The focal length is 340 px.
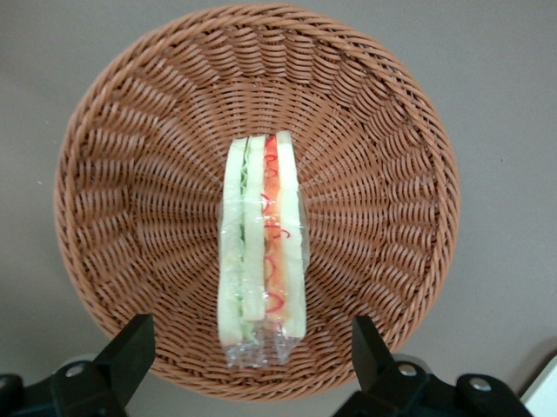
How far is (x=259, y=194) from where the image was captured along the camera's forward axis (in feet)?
0.720

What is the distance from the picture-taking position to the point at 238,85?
0.882ft

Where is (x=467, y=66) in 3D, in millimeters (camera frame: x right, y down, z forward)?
(156, -122, 279)

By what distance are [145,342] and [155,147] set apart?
180mm

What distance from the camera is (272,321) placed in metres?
0.181

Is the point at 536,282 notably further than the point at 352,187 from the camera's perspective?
Yes

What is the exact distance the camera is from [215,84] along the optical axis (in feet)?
0.881

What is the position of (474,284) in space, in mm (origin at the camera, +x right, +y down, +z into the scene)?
(180, 66, 312)

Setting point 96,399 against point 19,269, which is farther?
point 19,269

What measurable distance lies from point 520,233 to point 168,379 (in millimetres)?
330

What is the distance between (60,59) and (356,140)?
25.3 centimetres

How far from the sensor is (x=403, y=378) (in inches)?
3.93

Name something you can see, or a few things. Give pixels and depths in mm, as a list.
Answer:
- round reddish-brown woven wicker basket (130, 156): 274 mm

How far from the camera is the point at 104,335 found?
318 millimetres

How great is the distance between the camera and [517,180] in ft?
0.970

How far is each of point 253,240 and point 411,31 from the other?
8.59 inches

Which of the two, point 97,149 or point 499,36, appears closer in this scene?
point 97,149

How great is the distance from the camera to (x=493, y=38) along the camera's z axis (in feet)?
0.905
